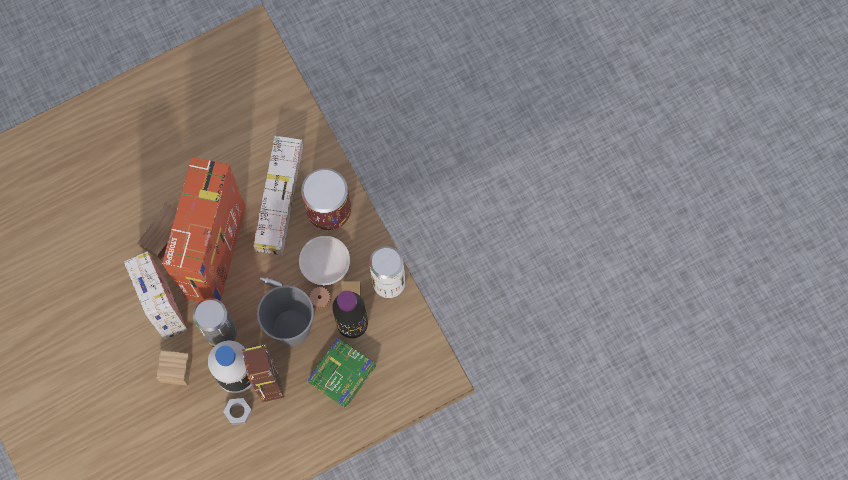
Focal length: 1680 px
distance from camera to the bowl at (324, 260): 2.75 m
measured distance the gear at (322, 295) to the bottle at (350, 314): 0.14 m
the can at (214, 321) depth: 2.59 m
the gear at (322, 295) distance from viewpoint: 2.72 m
